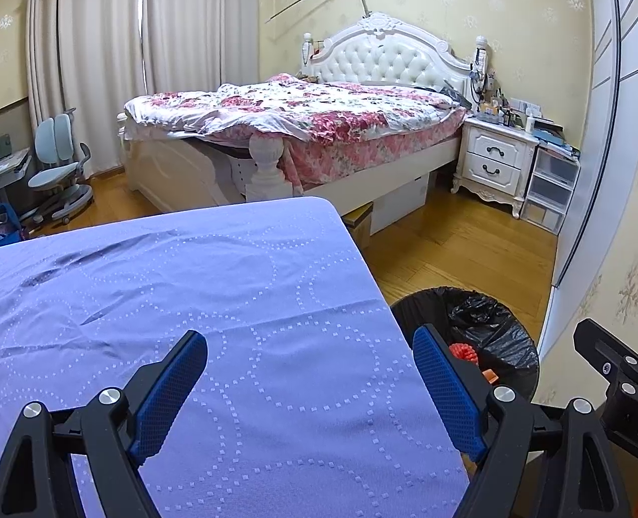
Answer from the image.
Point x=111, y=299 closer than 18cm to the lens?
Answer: no
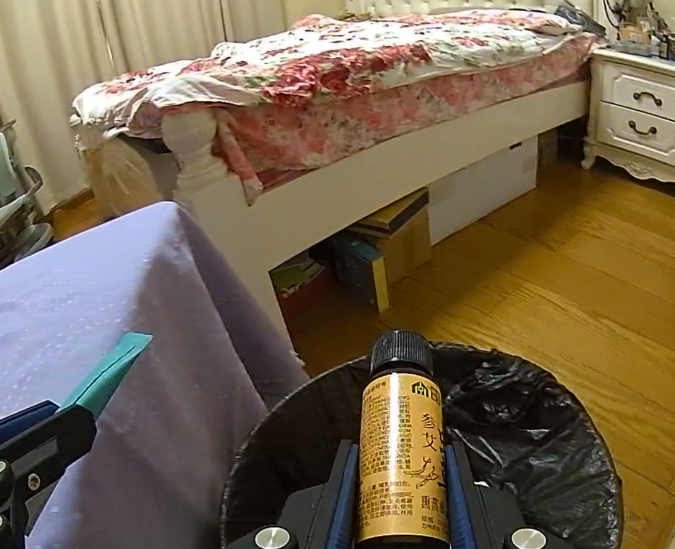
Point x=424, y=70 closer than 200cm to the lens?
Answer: yes
